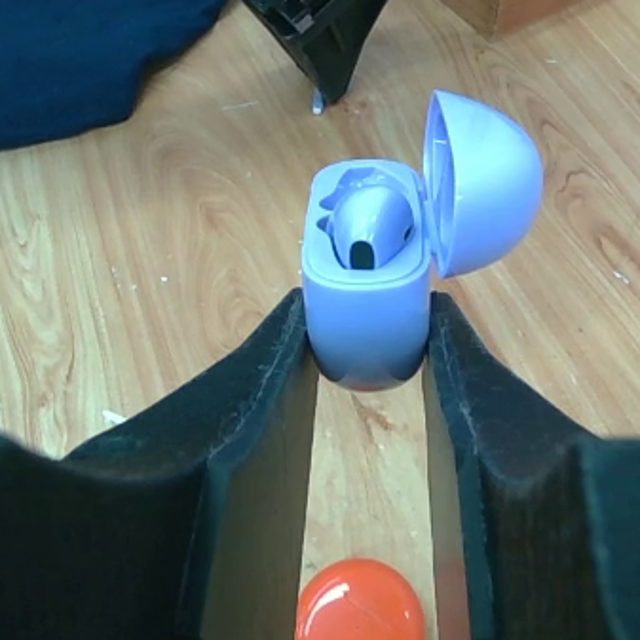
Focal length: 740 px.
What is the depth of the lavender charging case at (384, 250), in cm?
11.8
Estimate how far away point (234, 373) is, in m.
0.099
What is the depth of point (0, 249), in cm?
36.7
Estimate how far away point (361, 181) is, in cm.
12.7
